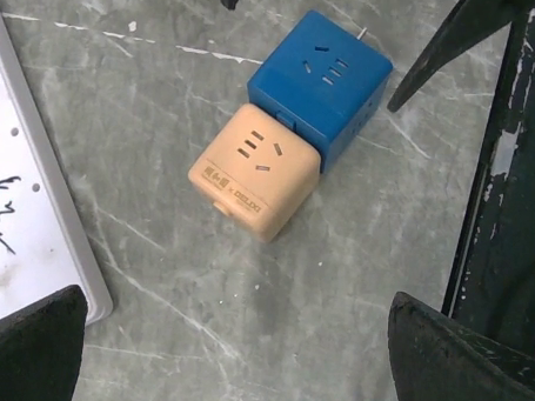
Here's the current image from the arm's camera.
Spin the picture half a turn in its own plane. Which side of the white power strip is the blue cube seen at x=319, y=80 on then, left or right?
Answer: left
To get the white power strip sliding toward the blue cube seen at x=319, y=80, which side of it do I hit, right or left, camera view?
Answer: left
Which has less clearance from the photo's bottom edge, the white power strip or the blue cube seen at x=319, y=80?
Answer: the white power strip
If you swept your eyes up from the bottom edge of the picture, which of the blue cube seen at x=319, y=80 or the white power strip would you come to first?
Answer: the white power strip
